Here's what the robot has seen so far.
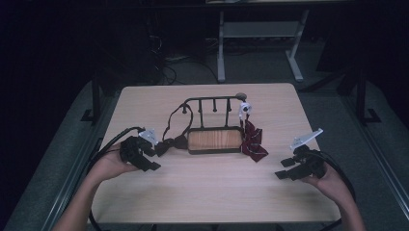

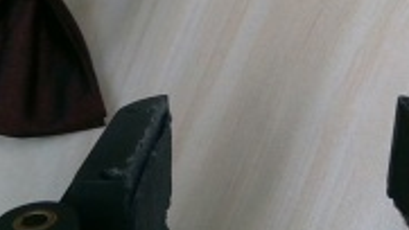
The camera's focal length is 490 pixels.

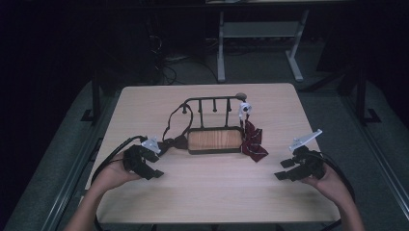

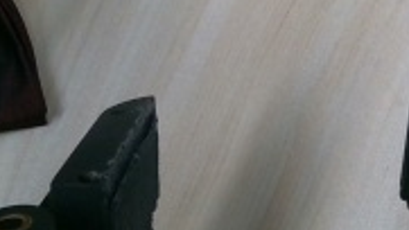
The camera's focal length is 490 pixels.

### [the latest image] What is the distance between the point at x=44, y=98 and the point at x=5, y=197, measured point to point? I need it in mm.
about 33 millimeters

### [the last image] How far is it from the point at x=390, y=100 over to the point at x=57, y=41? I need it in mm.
about 108 millimeters

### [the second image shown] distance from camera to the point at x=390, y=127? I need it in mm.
about 172 millimeters

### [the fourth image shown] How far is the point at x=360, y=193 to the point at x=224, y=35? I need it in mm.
about 66 millimeters

